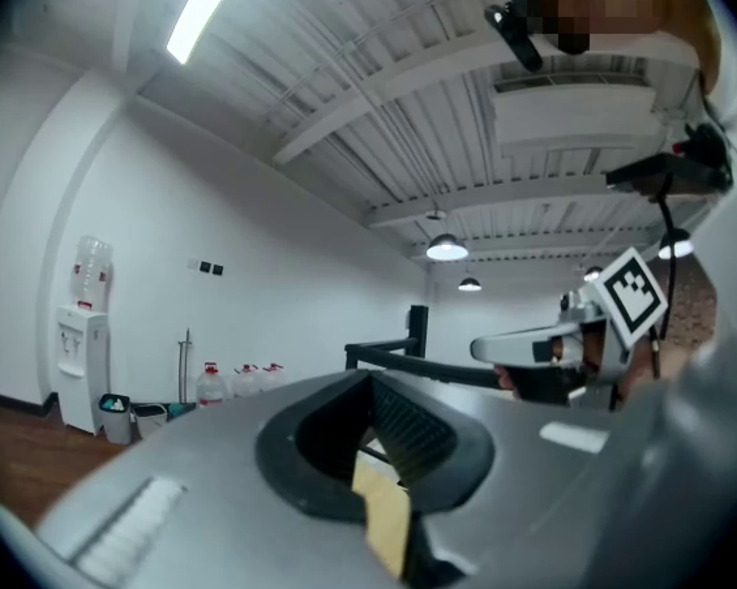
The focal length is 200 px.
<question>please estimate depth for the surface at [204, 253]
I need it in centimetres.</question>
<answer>Approximately 127.4 centimetres.</answer>
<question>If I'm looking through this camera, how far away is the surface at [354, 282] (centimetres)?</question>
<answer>Maybe 269.7 centimetres.</answer>
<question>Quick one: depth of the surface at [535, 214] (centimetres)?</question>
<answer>That's 261.9 centimetres.</answer>
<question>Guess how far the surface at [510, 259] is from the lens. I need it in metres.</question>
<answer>It's 4.004 metres away.</answer>
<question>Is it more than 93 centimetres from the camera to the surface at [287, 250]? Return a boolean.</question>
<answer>True</answer>
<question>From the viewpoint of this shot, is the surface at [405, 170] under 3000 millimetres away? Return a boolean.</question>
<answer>True</answer>
